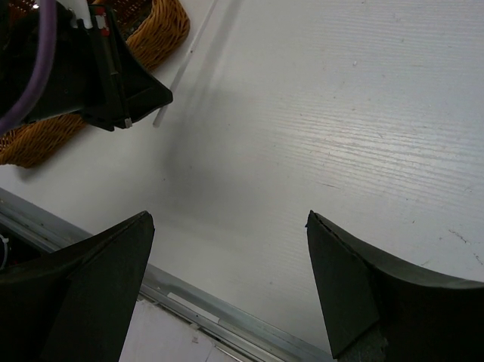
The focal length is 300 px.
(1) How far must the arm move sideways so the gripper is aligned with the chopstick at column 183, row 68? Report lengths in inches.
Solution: 2.9 to the left
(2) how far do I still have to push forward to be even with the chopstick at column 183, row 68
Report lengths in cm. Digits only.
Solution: 29.1
